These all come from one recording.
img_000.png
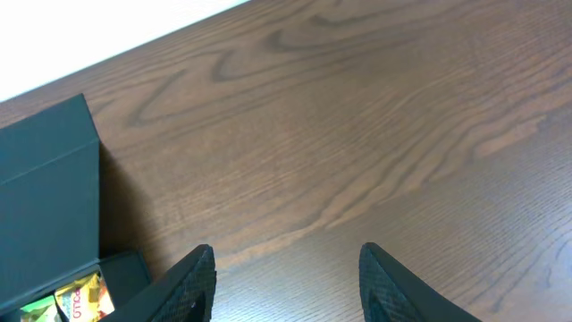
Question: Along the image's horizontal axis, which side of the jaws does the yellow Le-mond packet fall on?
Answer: Left

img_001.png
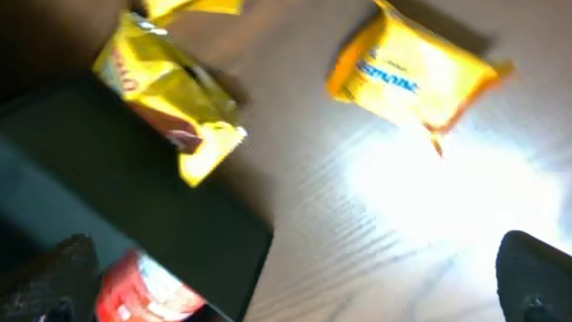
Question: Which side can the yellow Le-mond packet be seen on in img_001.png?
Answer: Left

